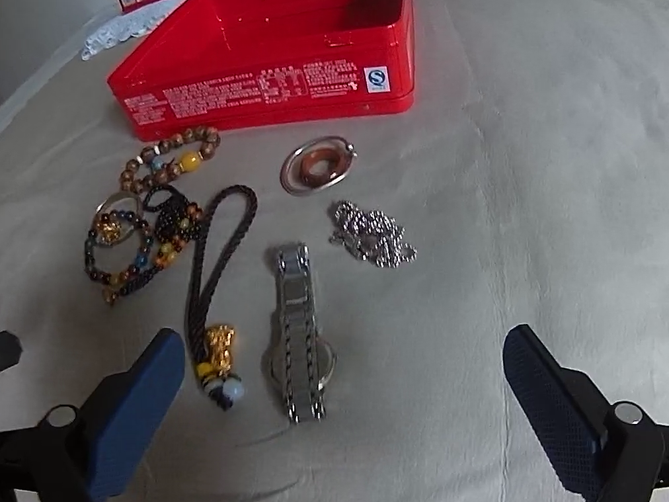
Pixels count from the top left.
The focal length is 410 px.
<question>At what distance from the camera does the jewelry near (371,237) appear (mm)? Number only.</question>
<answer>214</answer>
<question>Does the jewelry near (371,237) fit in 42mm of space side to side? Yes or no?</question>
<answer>yes</answer>
